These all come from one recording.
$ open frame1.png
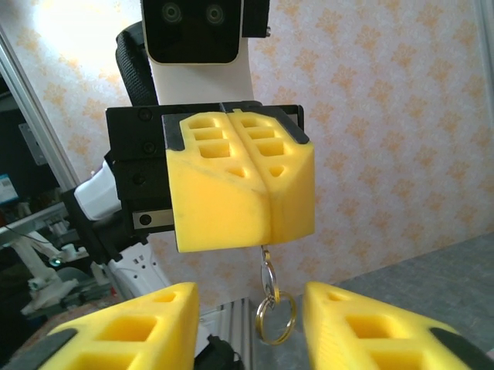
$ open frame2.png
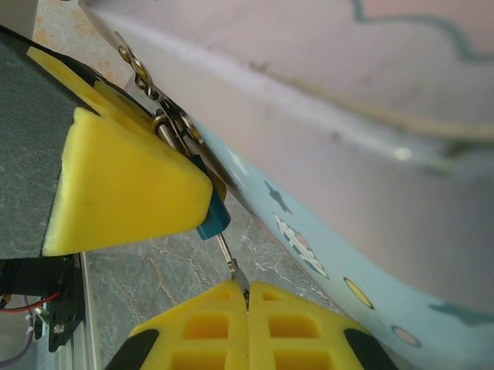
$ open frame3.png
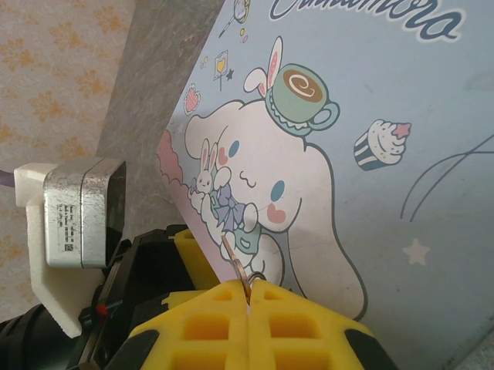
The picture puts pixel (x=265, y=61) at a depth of 13.1 cm.
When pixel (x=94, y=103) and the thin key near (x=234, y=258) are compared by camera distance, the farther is pixel (x=94, y=103).
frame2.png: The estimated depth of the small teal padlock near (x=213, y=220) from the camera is 9.1 cm.
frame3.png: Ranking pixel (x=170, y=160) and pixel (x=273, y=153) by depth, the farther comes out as pixel (x=170, y=160).
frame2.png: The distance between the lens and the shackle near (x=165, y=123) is 8.9 cm.
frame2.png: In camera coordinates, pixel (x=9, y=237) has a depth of 6.9 cm.
